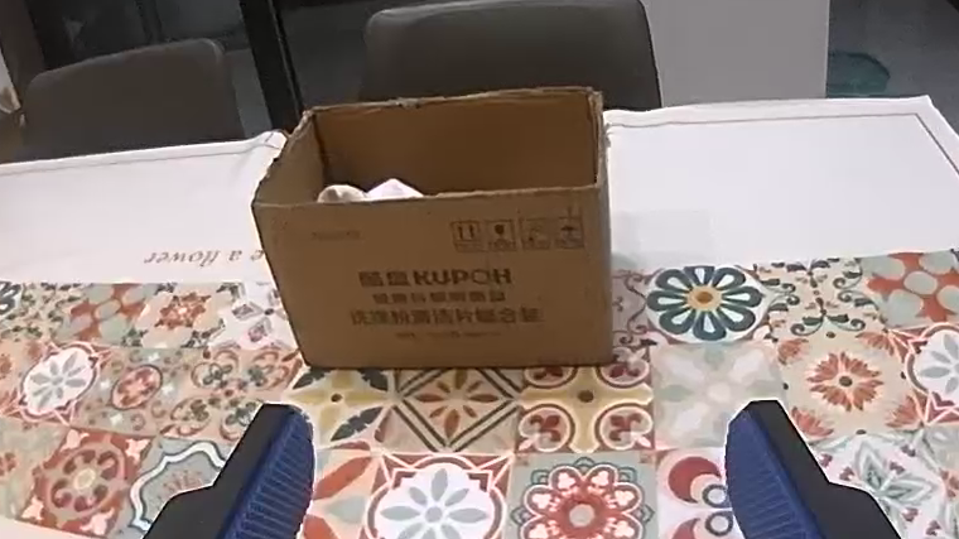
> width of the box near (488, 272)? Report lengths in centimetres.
22.9cm
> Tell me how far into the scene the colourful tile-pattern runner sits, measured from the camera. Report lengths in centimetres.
48.4cm
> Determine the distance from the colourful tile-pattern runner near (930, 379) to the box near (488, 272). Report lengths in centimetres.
31.9cm
